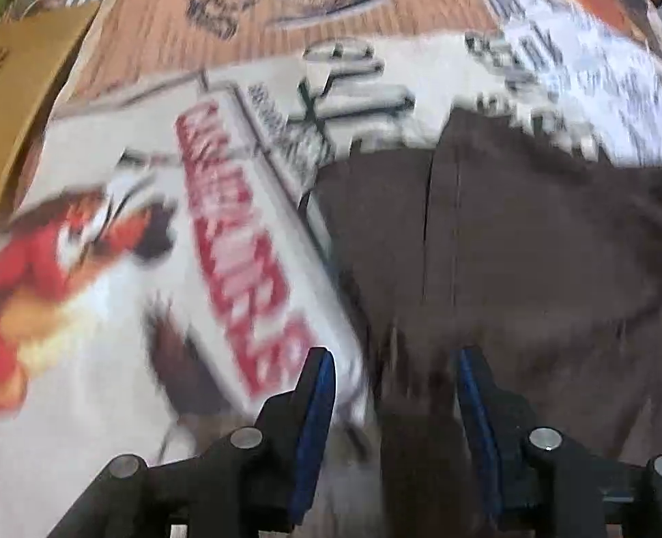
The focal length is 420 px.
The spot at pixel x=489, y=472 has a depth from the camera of 7.1 cm.
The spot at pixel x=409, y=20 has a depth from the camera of 33.2 cm.
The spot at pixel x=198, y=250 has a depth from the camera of 20.6 cm.
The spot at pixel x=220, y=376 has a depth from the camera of 18.0 cm.
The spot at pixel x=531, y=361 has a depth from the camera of 14.8 cm.
